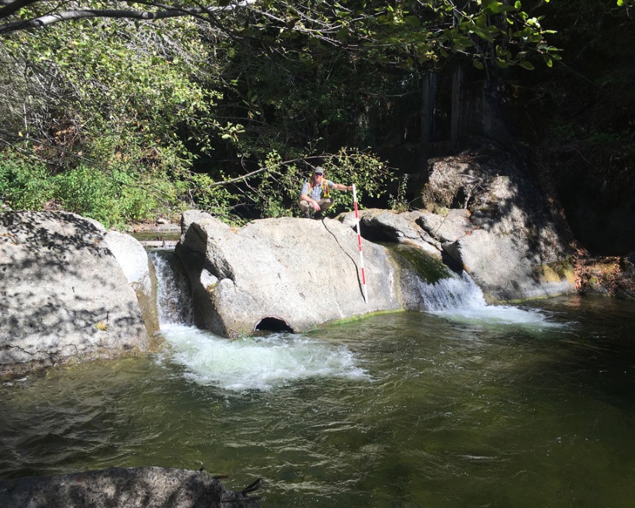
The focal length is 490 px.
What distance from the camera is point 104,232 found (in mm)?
7402

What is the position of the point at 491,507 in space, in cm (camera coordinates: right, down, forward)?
(118, 172, 332)

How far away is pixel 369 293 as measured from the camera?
28.9 feet

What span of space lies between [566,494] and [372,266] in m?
5.87

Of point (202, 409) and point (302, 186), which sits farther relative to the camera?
point (302, 186)

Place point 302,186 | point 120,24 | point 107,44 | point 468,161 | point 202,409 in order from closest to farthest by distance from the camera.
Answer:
point 202,409, point 107,44, point 120,24, point 302,186, point 468,161

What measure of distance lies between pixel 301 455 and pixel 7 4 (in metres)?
3.82

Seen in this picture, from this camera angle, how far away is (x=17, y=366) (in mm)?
5691

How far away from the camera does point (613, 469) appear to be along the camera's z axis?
3795 mm

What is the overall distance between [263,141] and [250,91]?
989 cm

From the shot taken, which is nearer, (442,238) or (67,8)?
(67,8)

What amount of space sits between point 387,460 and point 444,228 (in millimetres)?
7427

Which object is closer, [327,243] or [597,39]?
[327,243]

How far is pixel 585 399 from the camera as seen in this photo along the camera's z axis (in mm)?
5086

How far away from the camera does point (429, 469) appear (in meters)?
3.78

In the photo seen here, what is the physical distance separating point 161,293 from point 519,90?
36.7 ft

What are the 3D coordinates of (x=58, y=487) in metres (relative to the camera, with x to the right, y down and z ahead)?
(-1.12, 1.01, 2.11)

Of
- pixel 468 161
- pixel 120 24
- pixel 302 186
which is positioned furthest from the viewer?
pixel 468 161

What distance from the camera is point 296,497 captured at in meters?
3.45

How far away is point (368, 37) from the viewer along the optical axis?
349 cm

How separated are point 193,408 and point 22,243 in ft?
11.5

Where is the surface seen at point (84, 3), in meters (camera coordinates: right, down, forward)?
(-3.20, -3.45, 6.73)

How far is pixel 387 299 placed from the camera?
895cm
